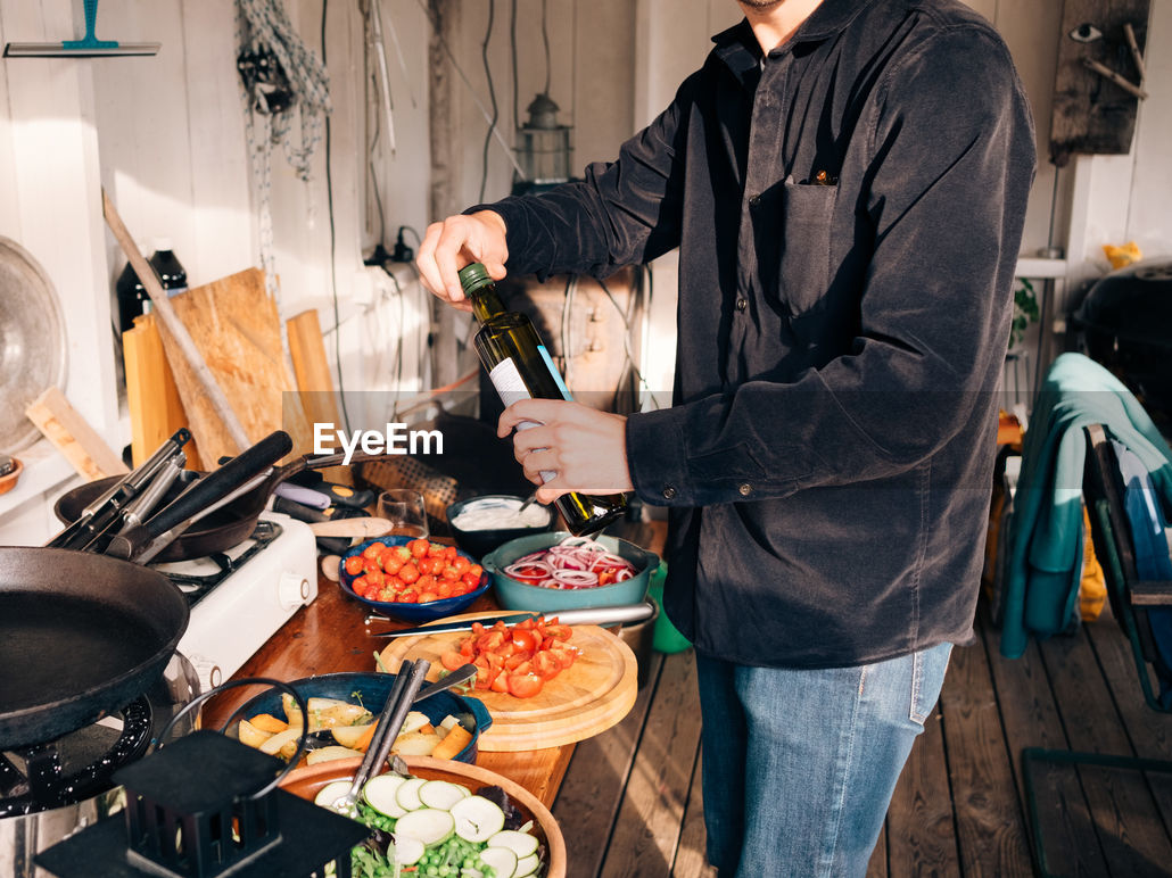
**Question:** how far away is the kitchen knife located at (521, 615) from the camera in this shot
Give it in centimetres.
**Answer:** 171.2 cm

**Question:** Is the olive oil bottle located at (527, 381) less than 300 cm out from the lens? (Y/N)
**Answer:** Y

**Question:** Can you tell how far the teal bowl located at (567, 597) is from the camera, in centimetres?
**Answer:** 175.8 cm

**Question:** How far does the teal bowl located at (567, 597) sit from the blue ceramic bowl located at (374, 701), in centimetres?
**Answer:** 37.5 cm

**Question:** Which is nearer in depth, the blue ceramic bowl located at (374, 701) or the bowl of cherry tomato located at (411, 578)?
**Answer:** The blue ceramic bowl

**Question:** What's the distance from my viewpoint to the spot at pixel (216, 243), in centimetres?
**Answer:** 249.9 cm

